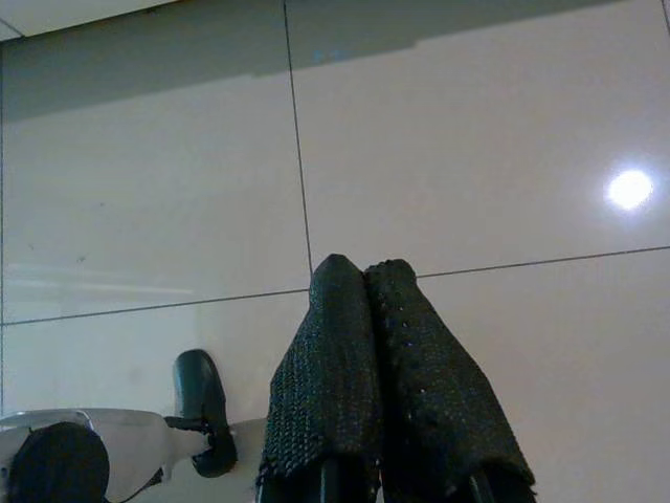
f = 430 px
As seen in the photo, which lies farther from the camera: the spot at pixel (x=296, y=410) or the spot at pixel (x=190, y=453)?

the spot at pixel (x=190, y=453)

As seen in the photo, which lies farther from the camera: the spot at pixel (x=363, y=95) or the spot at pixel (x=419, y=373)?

the spot at pixel (x=363, y=95)

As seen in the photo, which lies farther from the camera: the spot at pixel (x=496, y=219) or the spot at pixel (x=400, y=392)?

the spot at pixel (x=496, y=219)

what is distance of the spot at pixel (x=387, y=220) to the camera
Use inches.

25.7 inches

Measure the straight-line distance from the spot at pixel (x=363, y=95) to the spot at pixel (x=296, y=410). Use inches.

27.1 inches

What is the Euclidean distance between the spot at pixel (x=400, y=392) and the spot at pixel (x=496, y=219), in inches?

24.2 inches

